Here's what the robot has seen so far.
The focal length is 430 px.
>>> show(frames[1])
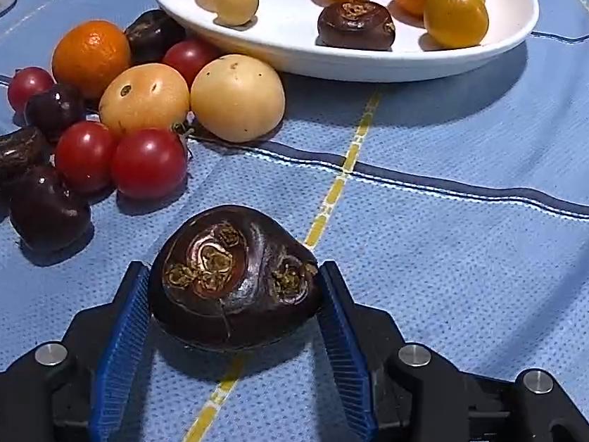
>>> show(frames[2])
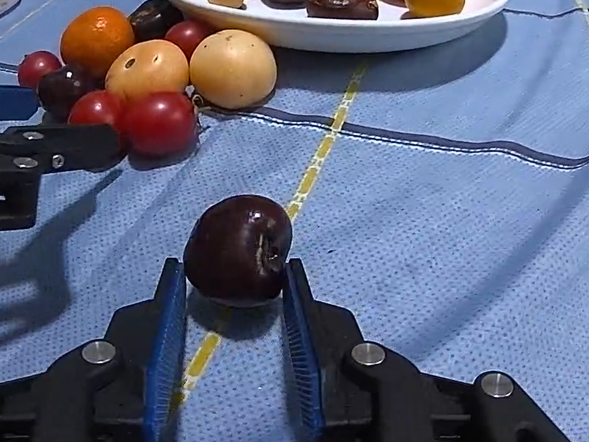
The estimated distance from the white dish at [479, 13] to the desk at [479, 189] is 9.9 cm.
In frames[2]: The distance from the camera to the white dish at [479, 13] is 18.9 cm.
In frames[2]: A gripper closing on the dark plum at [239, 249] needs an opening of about 2.8 cm.
